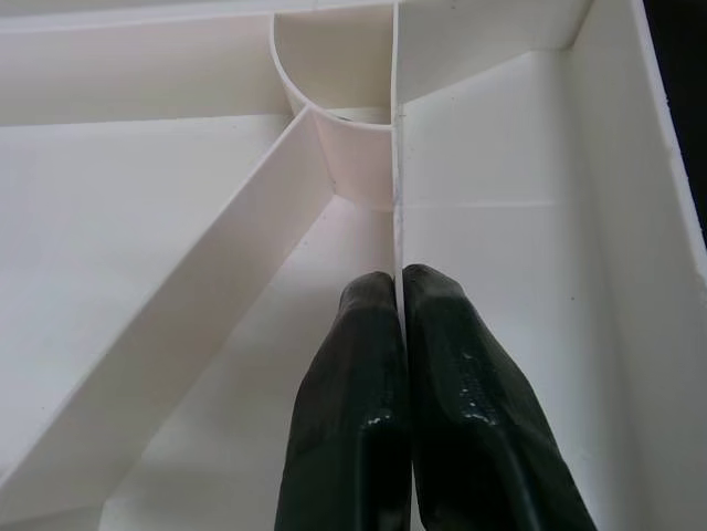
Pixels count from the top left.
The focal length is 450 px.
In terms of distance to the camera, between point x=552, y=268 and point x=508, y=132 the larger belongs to point x=508, y=132.
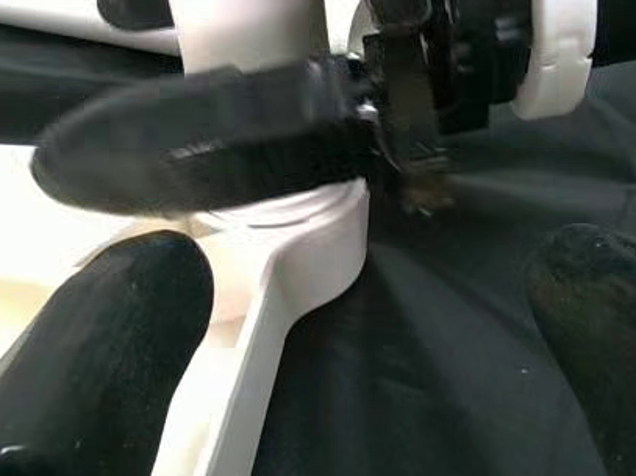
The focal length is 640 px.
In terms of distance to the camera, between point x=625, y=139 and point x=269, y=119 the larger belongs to point x=625, y=139.
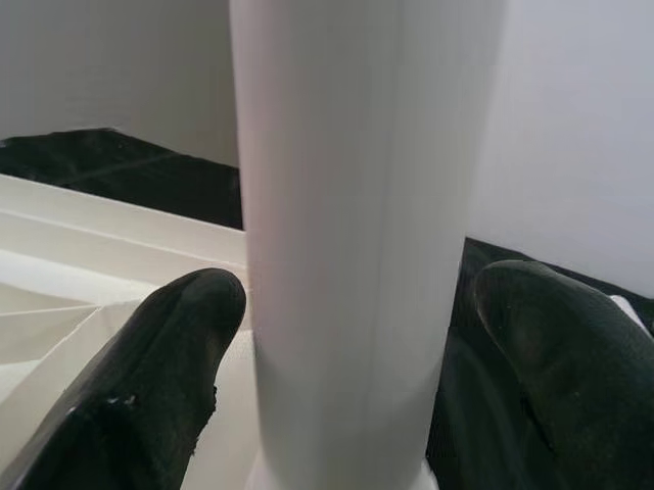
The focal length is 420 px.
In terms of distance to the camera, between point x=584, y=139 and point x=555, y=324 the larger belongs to point x=584, y=139.
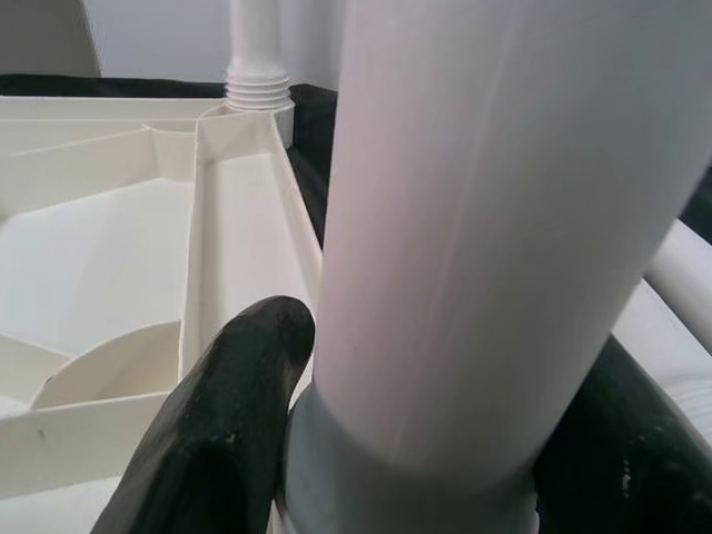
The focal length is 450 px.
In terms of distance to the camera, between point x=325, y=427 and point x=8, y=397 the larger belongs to point x=8, y=397.
